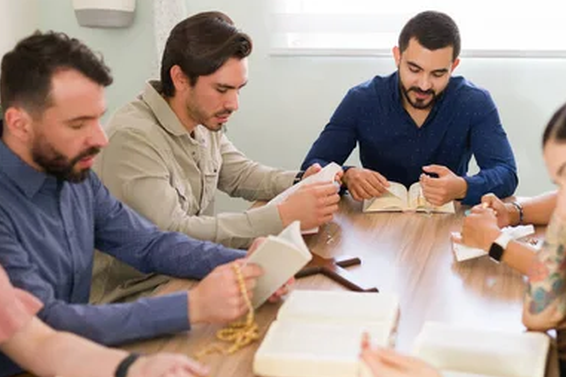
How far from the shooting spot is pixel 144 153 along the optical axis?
7.10 feet

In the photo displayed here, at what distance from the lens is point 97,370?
1.29m

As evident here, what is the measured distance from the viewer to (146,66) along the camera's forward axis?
3856 mm

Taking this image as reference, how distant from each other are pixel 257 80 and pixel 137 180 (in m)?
1.77

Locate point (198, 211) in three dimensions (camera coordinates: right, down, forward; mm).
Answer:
(-264, 72, 2441)

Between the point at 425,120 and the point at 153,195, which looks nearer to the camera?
the point at 153,195

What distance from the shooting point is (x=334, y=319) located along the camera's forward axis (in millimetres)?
1481

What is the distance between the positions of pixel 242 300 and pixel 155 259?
426 millimetres

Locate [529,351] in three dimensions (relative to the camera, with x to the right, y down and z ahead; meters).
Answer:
(0.43, 0.29, 1.33)

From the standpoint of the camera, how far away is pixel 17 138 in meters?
1.68

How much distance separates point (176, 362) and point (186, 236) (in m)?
0.68

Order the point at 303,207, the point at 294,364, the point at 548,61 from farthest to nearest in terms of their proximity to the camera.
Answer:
the point at 548,61, the point at 303,207, the point at 294,364

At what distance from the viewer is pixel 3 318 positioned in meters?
1.35

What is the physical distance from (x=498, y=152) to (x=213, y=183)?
39.6 inches

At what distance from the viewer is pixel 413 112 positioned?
2.80 metres

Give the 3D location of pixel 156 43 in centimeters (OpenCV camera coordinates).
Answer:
(-59, -68, 368)

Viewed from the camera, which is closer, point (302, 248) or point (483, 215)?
point (302, 248)

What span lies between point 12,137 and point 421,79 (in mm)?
1468

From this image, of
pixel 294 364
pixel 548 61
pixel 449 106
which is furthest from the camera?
pixel 548 61

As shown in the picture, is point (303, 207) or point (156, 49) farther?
point (156, 49)

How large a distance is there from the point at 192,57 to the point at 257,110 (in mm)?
1538

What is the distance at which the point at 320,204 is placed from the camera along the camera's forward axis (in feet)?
6.78

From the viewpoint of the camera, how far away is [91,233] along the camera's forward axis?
1.86m
